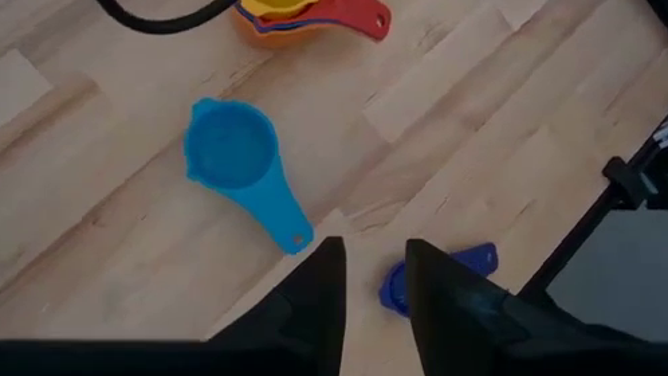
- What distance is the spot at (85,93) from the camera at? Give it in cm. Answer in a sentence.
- In camera coordinates, the spot at (85,93) has a depth of 35.9 centimetres.
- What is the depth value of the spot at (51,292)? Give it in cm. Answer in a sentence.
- From where the picture was taken, the spot at (51,292) is about 34.9 centimetres away.
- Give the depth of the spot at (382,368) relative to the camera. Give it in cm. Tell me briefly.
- The depth of the spot at (382,368) is 40.7 centimetres.
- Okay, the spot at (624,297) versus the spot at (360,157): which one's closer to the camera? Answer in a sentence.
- In this photo, of the spot at (624,297) and the spot at (360,157), the one closer to the camera is the spot at (360,157).
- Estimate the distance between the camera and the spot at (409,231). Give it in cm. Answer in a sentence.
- The z-distance from the camera to the spot at (409,231) is 41.8 centimetres.
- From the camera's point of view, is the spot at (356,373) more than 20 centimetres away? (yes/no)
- yes
